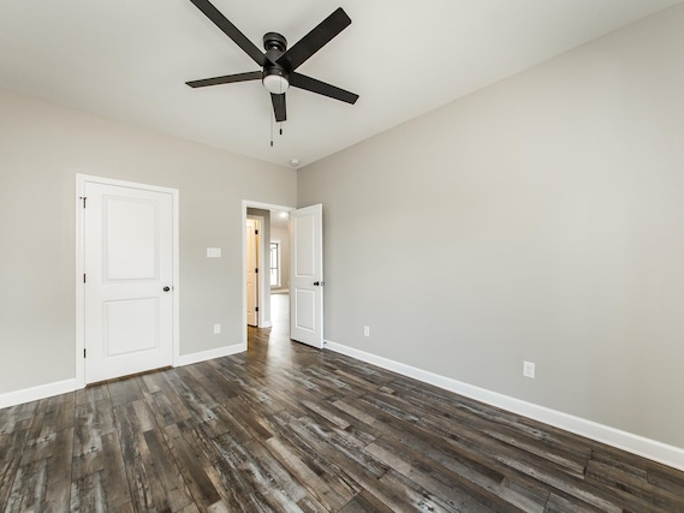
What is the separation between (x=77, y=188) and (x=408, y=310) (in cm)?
359

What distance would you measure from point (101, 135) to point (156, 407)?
9.17ft

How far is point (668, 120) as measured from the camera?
5.51 ft

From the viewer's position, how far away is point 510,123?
2.34 meters

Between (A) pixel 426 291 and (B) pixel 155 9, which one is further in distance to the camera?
(A) pixel 426 291

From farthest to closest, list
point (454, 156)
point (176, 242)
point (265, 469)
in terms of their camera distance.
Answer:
point (176, 242)
point (454, 156)
point (265, 469)

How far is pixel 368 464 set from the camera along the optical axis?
1.75m

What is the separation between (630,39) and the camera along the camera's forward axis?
1.81 metres

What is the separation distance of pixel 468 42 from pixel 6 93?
390 cm

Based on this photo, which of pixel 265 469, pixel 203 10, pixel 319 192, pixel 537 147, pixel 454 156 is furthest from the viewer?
pixel 319 192

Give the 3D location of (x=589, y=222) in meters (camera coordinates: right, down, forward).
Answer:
(1.75, -0.24, 1.96)

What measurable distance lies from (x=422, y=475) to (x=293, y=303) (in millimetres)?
3175

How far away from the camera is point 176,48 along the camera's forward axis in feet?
6.82

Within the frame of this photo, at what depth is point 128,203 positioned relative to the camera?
10.5ft

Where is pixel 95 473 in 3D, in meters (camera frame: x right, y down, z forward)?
(-1.46, 1.29, 1.73)

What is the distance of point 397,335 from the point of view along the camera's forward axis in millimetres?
3203

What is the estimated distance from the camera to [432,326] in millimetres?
2874

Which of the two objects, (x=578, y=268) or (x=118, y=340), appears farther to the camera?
(x=118, y=340)

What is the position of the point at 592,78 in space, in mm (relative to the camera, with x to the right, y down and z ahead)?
(1760, -1249, 1951)

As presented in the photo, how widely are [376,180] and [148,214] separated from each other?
2.68m

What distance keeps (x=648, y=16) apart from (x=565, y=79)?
1.55ft

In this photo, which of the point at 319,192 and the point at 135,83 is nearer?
the point at 135,83

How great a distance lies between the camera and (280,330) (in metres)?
5.21
